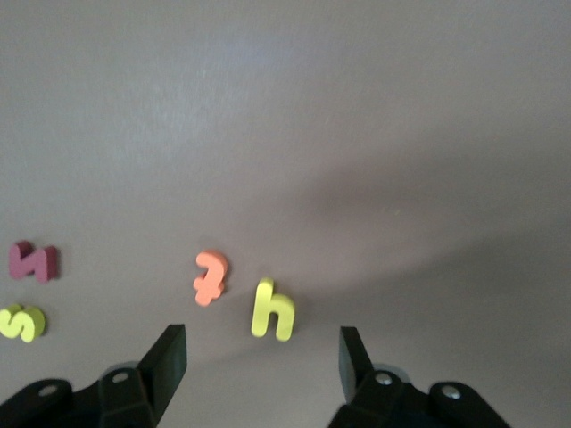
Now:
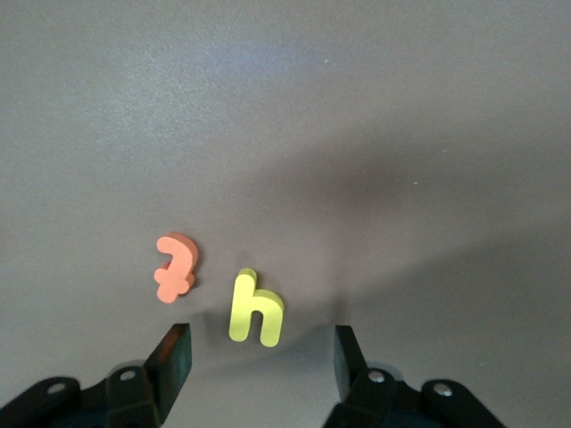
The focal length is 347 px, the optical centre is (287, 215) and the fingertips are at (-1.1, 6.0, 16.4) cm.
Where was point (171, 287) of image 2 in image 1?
[207, 293]
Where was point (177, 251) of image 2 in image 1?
[211, 264]
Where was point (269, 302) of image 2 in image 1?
[284, 305]
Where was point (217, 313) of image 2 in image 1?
[242, 314]
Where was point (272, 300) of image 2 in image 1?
[286, 303]
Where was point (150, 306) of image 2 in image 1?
[189, 308]
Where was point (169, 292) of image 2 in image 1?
[205, 296]
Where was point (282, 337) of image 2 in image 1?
[294, 333]
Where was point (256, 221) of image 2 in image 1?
[273, 238]
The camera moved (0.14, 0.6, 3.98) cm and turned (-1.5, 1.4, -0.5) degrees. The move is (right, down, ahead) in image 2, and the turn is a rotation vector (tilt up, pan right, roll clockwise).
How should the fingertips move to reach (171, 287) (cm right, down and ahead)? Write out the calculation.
Same point in image 1: (207, 293)
Lens distortion: small
With the camera's turn undone = (207, 293) rotated by (1.5, -1.4, 0.5) degrees = (198, 283)
Parallax in x = 198 − 171 = 27 px
Pixels from centre = 198 − 287 = -89 px
Depth = (focal length × move right − pixels from centre × move ahead) ÷ parallax = (347 × 0.14 − (-89) × 3.98) ÷ 27 = (48.58 − (-354.22)) ÷ 27 = 402.8 ÷ 27 = 14.9 cm
Right of the camera = (x − centre x) × depth ÷ focal length = (171 − 287) × 14.9 ÷ 347 = -5.0 cm
Down from the camera = (y − centre y) × depth ÷ focal length = (287 − 215) × 14.9 ÷ 347 = 3.1 cm
Offset = (right, down, depth) − fingertips = (-5.0, 3.1, 14.9) − (-1.1, 6.0, 16.4) = (-3.9, -2.9, -1.5) cm
Between the fingers? no
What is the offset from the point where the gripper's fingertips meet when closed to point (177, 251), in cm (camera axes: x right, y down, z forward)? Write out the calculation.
Same point in image 1: (211, 264)
Lens distortion: small
With the camera's turn undone = (211, 264) rotated by (1.5, -1.4, 0.5) degrees = (202, 254)
Parallax in x = 202 − 177 = 25 px
Pixels from centre = 202 − 287 = -85 px
Depth = (focal length × move right − pixels from centre × move ahead) ÷ parallax = (347 × 0.14 − (-85) × 3.98) ÷ 25 = (48.58 − (-338.3)) ÷ 25 = 386.88 ÷ 25 = 15.5 cm
Right of the camera = (x − centre x) × depth ÷ focal length = (177 − 287) × 15.5 ÷ 347 = -4.9 cm
Down from the camera = (y − centre y) × depth ÷ focal length = (251 − 215) × 15.5 ÷ 347 = 1.6 cm
Offset = (right, down, depth) − fingertips = (-4.9, 1.6, 15.5) − (-1.1, 6.0, 16.4) = (-3.8, -4.4, -0.9) cm
Between the fingers? no
